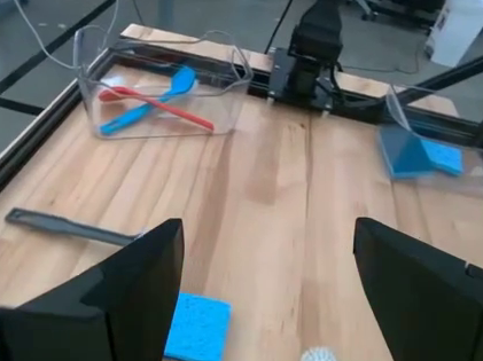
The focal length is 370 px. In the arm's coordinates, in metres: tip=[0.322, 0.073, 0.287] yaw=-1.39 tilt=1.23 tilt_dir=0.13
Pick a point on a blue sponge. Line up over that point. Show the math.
Blue sponge: at (197, 331)
Spot straight below the gripper: below the image
Offset right in the image ≈ -0.011 m
Offset up in the image ≈ 0.108 m
Image right, in the arm's axes = (cos(yaw), sin(yaw)) = (cos(-1.39), sin(-1.39)) = (0.180, -0.984)
Image up, in the arm's axes = (-sin(yaw), cos(yaw)) = (0.984, 0.180)
Move = offset right × image right + offset up × image up = -0.011 × (0.180, -0.984) + 0.108 × (0.984, 0.180) = (0.104, 0.030) m
New position = tip + move = (0.322, 0.073) + (0.104, 0.030) = (0.426, 0.103) m
Length of the move = √(0.104² + 0.030²) = 0.108 m
Lined up before moving (within 0.02 m)? 0.108 ≥ 0.02, so no
